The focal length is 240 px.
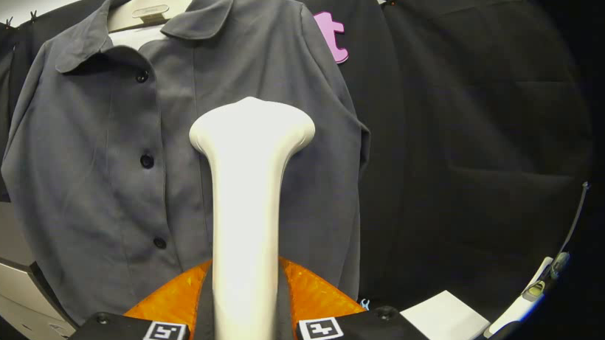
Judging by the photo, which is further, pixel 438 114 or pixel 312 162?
pixel 438 114

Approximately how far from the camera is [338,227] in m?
0.229

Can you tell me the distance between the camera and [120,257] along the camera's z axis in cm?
18.2

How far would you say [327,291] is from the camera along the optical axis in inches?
4.06

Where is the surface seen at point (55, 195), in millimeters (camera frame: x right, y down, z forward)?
(-266, 41, 152)

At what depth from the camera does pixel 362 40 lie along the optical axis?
36.70 inches

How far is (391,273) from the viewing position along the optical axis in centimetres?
106.5

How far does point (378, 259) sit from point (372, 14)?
139.5 centimetres

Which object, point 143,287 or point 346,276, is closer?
point 143,287

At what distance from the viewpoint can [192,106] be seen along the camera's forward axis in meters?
0.202

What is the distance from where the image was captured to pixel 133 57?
157mm

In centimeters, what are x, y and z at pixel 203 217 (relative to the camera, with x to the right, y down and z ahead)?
(-9.2, 5.4, 20.9)

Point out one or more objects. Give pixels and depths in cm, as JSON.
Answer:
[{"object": "white steamer", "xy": [249, 198], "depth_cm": 12.5}, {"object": "grey shirt", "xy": [99, 168], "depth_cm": 17.3}]

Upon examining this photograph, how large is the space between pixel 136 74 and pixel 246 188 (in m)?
0.177

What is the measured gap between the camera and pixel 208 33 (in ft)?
0.636

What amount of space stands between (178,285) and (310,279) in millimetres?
70

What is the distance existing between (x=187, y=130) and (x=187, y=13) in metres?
0.158

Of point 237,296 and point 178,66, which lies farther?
point 178,66
